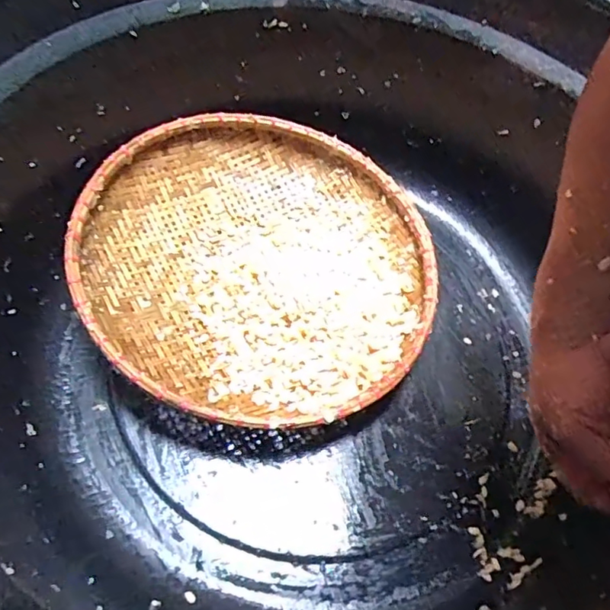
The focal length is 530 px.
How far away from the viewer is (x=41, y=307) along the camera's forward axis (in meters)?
0.50

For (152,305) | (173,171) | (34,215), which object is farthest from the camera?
(173,171)

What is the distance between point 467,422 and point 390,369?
9.6 centimetres

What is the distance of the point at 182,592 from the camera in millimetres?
410

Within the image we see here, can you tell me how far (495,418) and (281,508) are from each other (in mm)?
229

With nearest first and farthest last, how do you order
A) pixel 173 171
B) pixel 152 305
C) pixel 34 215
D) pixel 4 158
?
pixel 4 158 < pixel 34 215 < pixel 152 305 < pixel 173 171

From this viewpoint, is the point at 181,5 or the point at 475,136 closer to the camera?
the point at 181,5

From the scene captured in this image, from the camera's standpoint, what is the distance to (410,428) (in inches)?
20.12

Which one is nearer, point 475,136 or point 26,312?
point 26,312

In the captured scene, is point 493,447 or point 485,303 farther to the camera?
point 485,303

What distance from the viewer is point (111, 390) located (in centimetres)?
49.1

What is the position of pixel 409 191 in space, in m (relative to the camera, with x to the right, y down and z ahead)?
(0.130, -0.141, 0.663)

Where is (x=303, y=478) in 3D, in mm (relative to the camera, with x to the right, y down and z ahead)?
(-1, 154, 473)

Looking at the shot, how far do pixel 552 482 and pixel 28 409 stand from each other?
18.48 inches

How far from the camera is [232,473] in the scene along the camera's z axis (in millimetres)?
472

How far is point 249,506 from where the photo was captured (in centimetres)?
45.6

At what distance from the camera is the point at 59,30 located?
441mm

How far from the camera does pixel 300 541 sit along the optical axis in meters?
0.45

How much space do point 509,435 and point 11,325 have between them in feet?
1.54

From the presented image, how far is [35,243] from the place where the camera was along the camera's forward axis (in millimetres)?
486

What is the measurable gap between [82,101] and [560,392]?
0.47m

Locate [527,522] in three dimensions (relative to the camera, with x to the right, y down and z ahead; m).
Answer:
(0.197, 0.193, 0.472)

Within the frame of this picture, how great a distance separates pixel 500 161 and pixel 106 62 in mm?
422
